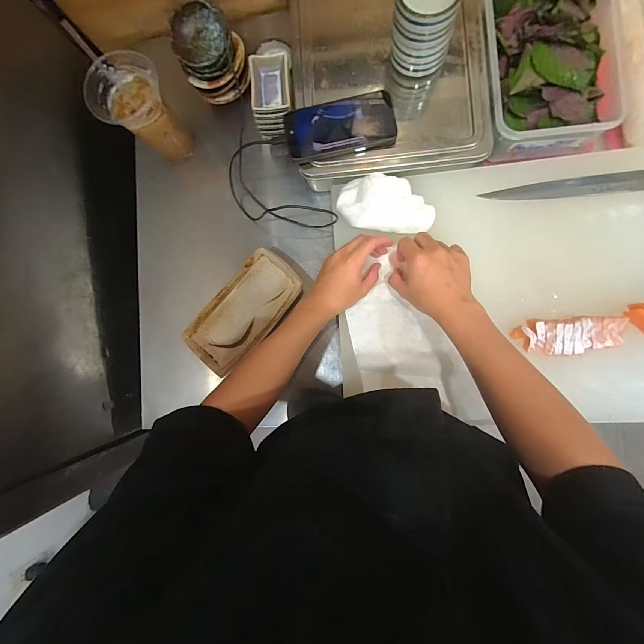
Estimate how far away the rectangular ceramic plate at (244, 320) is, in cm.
49.8
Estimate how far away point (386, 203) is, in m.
0.41
